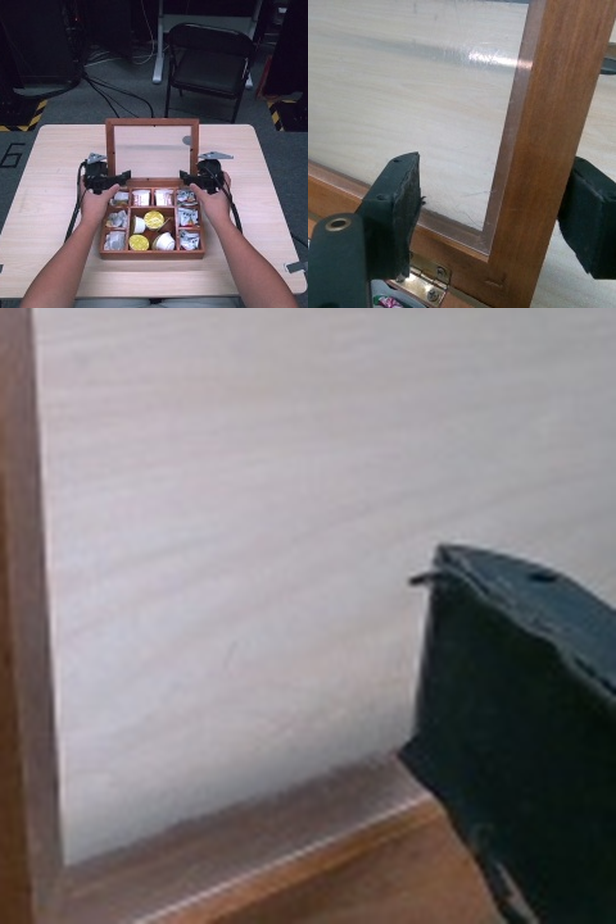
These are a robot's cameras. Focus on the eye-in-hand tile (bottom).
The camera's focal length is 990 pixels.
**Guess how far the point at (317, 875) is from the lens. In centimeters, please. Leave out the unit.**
8.9

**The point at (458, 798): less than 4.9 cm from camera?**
No.

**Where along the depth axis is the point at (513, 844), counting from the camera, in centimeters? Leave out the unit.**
9.0

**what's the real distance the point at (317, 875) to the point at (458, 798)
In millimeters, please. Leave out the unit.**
16

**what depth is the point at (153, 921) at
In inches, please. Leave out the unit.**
3.3

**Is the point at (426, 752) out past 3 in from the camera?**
Yes.

